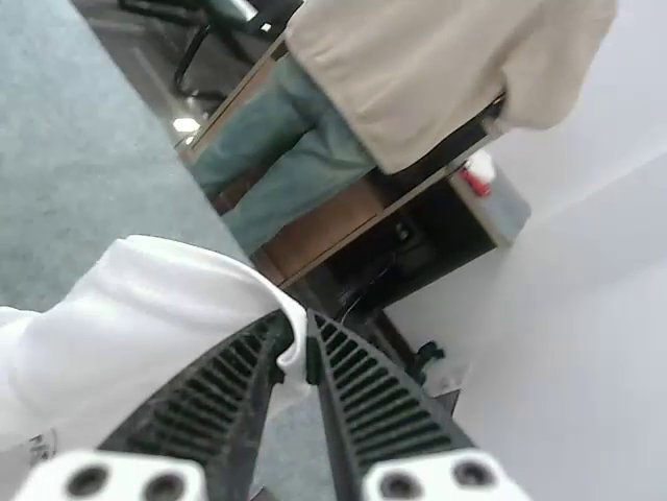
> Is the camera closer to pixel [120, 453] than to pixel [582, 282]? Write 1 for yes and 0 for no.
1
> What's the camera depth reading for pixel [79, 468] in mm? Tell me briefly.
72 millimeters, roughly.
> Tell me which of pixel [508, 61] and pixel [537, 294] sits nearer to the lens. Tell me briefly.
Pretty sure it's pixel [508, 61].
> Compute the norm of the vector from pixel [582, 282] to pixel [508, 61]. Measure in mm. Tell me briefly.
~773 millimeters
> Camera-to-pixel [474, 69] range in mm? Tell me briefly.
It's about 853 millimeters away.
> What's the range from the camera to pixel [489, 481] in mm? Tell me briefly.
Close to 73 millimeters.
